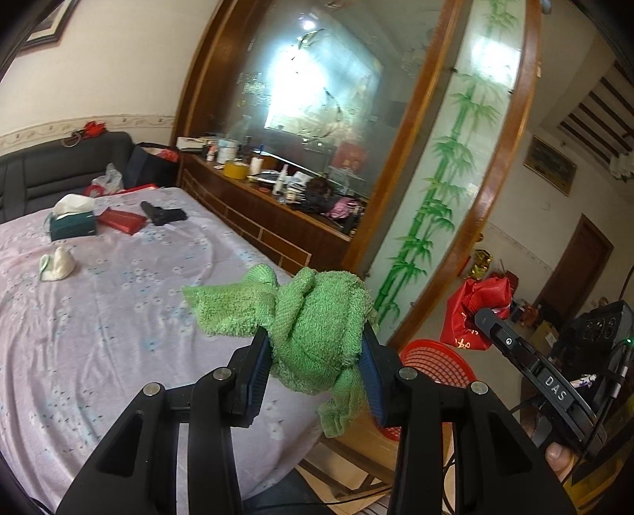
**Question:** By what amount is the bed @ x=119, y=317 deeper than the green cloth @ x=313, y=321?
A: 12.6 centimeters B: 4.9 centimeters C: 7.8 centimeters D: 20.3 centimeters
**Answer:** D

**Question:** How much distance separates the camera from the spot at pixel x=380, y=168?
A: 33.6 centimeters B: 72.4 centimeters C: 49.3 centimeters D: 106.3 centimeters
**Answer:** B

**Question:** Which is the closer of the two, the spot at pixel x=228, y=106 or the spot at pixel x=349, y=65?
A: the spot at pixel x=228, y=106 B: the spot at pixel x=349, y=65
**Answer:** B

**Question:** Tell me which of the spot at pixel x=314, y=468 and the spot at pixel x=516, y=182 is more distant from the lens.
A: the spot at pixel x=314, y=468 B: the spot at pixel x=516, y=182
**Answer:** B

**Question:** Please report the distance between the lens and the spot at pixel x=205, y=124.
A: 237.4 centimeters B: 118.6 centimeters
**Answer:** B

